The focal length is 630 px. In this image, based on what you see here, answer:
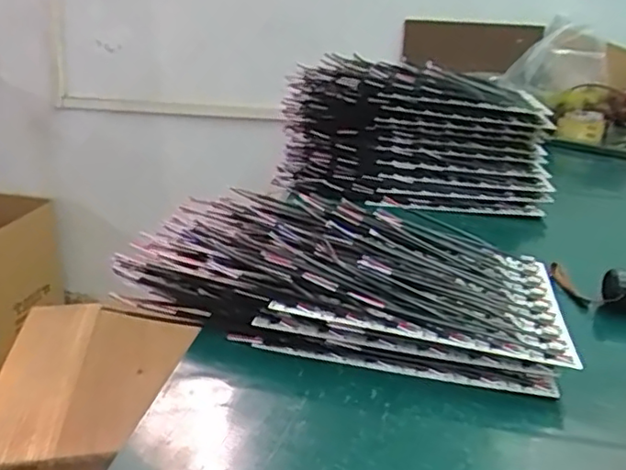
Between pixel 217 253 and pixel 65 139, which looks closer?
pixel 217 253

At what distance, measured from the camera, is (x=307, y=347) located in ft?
1.639

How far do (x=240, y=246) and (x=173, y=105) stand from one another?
3.309 ft

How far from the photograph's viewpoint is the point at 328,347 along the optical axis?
49.7 cm

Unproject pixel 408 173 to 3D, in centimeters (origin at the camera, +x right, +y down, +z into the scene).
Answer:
(12.7, -8.2, 84.3)

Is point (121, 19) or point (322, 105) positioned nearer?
point (322, 105)

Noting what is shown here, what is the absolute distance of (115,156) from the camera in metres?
1.593

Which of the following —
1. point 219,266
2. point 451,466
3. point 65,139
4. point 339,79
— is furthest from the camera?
point 65,139

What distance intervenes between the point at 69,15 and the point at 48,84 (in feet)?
0.606

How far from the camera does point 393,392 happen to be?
1.535ft

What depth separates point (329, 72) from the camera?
35.92 inches

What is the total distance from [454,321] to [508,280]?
12.0cm

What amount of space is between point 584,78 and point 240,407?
0.960 metres

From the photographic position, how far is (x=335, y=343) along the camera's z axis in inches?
19.47

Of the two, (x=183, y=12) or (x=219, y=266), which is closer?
(x=219, y=266)

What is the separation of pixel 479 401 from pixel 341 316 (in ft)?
0.392

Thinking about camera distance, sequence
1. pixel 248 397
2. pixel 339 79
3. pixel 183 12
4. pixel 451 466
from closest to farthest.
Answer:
1. pixel 451 466
2. pixel 248 397
3. pixel 339 79
4. pixel 183 12

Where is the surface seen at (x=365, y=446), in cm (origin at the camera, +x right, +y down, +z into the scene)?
(3.4, 13.7, 40.9)

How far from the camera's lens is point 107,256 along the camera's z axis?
1642mm

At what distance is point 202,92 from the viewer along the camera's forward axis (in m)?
1.437

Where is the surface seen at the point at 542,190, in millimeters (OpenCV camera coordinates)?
(295, -57, 810)

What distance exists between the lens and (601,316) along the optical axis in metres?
0.597

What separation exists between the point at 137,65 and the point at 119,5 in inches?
5.43
